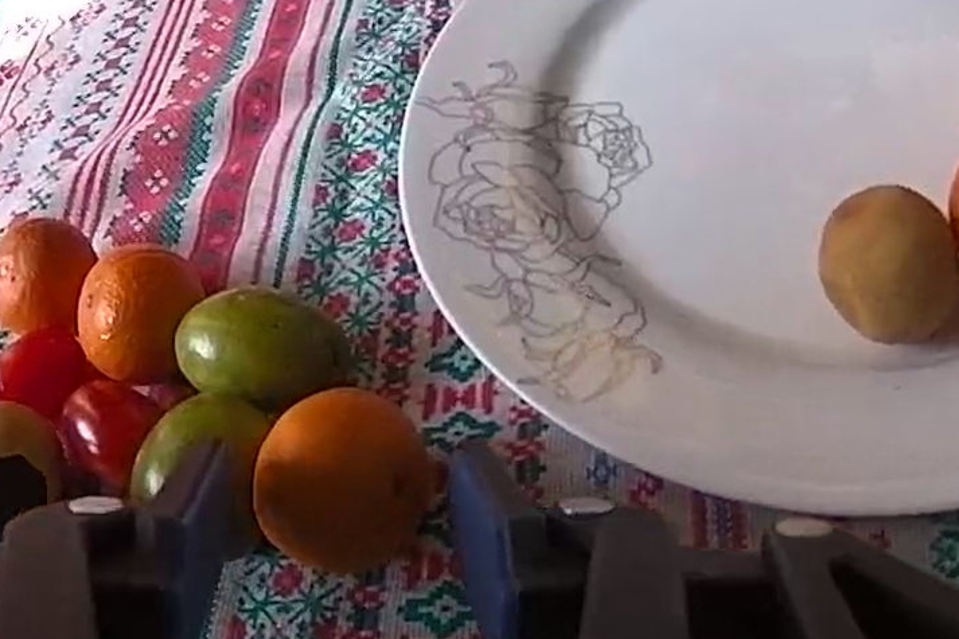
In the real world, how wide is the green fruit at pixel (254, 345)? Measure in millimetres.
23
The green fruit at pixel (254, 345) — real length? Measure in millimetres.
37
Any idea how far the green fruit at pixel (254, 345) is from the white plate at pixel (770, 28)? Measure in millimetres.
144
